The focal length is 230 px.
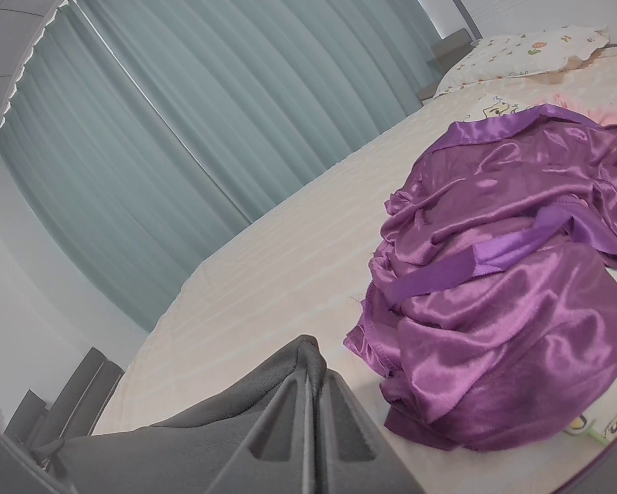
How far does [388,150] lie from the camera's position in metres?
0.689

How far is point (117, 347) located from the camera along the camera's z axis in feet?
5.185

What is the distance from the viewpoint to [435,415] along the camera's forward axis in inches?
3.55

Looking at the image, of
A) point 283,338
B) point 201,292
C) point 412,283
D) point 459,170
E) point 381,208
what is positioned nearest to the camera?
point 412,283

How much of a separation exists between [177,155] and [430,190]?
5.035 feet

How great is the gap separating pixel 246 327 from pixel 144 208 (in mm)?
1583

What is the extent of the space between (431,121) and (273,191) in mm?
984

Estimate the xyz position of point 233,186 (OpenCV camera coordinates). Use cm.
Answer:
(-46.8, -38.2, 138.3)

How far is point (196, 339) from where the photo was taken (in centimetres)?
46.2

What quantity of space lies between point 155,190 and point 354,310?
65.17 inches

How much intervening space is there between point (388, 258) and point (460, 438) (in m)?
0.165

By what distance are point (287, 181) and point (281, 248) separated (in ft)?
2.998

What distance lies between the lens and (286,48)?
1.056 meters

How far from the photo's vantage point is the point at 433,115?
2.275ft

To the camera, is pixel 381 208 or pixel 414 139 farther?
pixel 414 139

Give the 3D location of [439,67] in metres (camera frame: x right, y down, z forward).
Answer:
(0.789, -1.086, 1.058)

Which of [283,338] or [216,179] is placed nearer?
[283,338]

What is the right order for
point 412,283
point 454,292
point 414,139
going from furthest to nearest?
point 414,139 > point 412,283 > point 454,292

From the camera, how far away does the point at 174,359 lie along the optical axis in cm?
45.3

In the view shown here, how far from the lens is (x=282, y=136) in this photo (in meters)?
1.277

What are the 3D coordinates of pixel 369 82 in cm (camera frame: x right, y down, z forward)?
(36.1, -97.3, 116.4)

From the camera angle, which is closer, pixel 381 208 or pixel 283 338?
pixel 283 338

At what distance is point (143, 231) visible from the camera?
152.5 centimetres
